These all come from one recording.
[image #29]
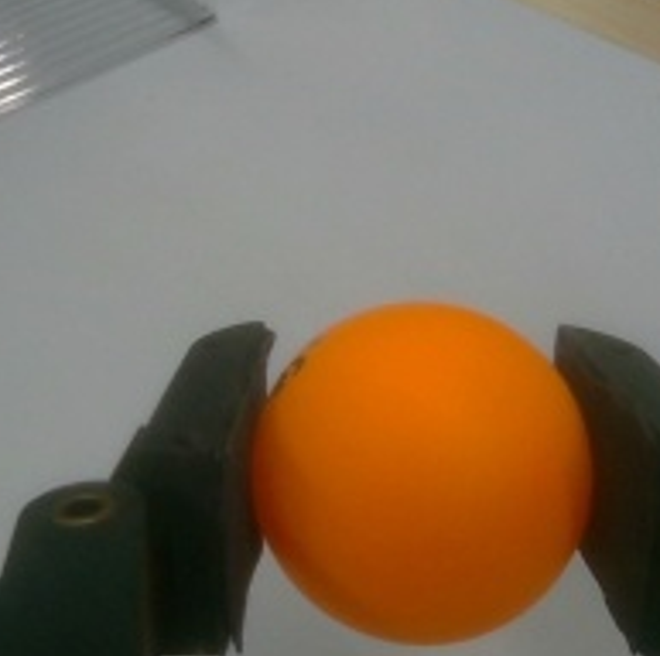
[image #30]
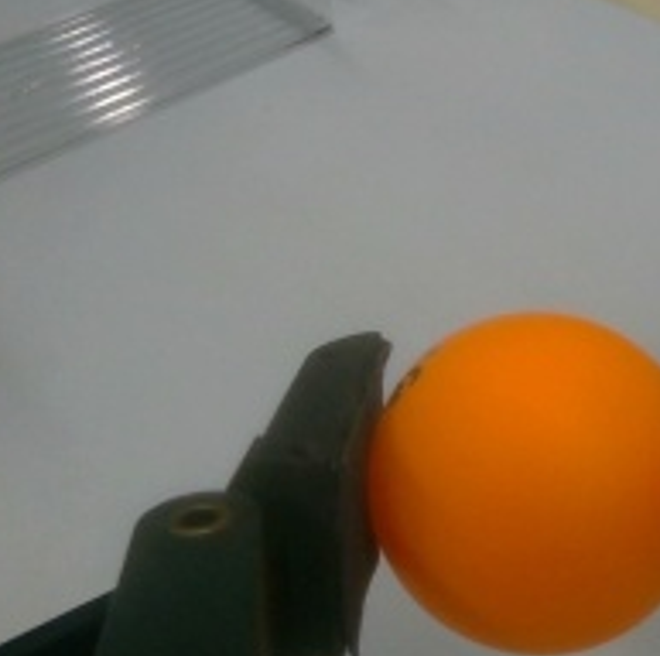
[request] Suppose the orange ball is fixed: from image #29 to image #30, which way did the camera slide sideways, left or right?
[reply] left
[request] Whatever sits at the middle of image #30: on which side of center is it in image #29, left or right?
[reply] left
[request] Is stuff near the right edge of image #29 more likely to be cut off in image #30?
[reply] yes
